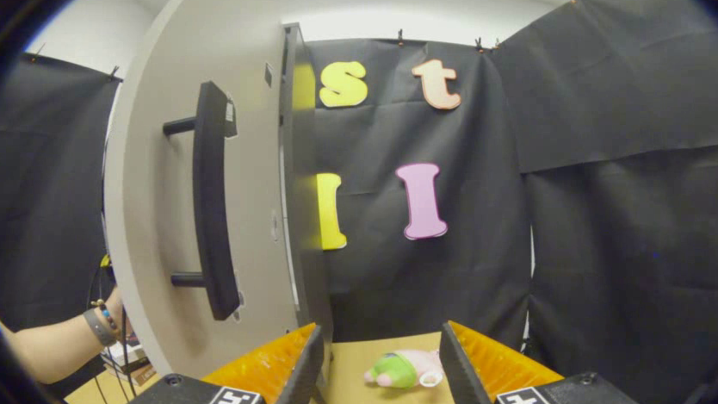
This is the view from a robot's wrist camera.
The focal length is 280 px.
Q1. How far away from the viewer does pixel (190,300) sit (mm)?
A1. 139 mm.

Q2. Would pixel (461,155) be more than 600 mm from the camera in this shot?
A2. Yes.

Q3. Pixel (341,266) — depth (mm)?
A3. 969 mm.

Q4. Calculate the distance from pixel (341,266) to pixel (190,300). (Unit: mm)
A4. 854 mm.

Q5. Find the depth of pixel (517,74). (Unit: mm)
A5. 856 mm.

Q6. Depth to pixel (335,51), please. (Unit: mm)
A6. 1047 mm.

